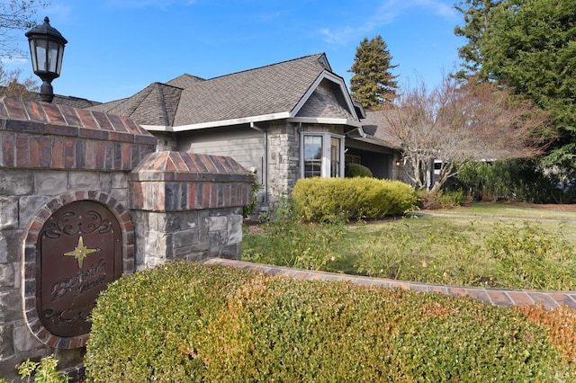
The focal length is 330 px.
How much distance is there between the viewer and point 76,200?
82.4 inches

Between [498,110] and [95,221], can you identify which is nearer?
[95,221]

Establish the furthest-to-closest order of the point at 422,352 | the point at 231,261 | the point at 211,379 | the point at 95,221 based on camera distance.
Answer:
the point at 231,261
the point at 95,221
the point at 211,379
the point at 422,352

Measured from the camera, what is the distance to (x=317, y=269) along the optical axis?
11.1 feet

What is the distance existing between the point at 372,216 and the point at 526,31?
1413 cm

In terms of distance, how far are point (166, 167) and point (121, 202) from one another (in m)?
0.45

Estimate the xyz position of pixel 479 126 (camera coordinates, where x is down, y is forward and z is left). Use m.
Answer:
(-2.72, 13.81, -7.97)

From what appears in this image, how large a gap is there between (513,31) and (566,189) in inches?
349

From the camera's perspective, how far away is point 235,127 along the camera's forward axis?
36.2ft

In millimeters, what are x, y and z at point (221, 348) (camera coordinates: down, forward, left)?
(744, 1568, 313)

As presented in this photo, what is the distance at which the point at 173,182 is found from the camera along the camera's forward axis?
2260 mm

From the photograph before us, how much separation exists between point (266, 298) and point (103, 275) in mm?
1327

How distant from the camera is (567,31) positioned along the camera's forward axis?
1532cm

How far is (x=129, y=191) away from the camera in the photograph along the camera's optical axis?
238 cm

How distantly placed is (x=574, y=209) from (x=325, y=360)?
18704 mm

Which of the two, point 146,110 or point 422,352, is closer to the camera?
point 422,352

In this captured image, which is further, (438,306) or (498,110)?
(498,110)

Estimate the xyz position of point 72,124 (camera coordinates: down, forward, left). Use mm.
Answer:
(-409, 2021, 1315)

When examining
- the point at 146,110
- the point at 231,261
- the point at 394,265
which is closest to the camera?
the point at 231,261

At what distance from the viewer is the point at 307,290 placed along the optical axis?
5.53ft

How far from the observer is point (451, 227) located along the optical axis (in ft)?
26.3

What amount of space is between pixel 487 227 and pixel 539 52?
41.2 feet

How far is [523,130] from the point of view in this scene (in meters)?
14.8
